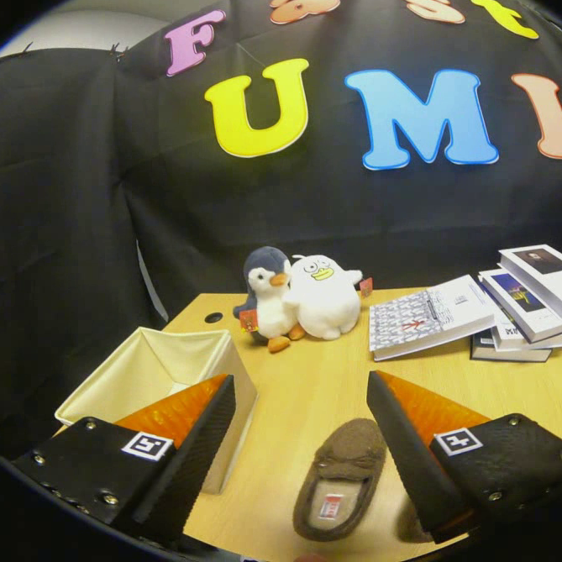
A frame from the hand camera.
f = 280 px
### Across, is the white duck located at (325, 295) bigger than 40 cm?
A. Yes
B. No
B

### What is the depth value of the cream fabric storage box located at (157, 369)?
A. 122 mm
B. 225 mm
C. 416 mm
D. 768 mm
C

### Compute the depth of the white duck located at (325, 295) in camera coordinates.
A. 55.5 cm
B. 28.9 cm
A

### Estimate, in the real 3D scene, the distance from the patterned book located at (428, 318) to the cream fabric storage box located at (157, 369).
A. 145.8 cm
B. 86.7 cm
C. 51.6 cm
C

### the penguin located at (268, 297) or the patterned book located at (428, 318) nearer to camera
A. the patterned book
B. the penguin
A

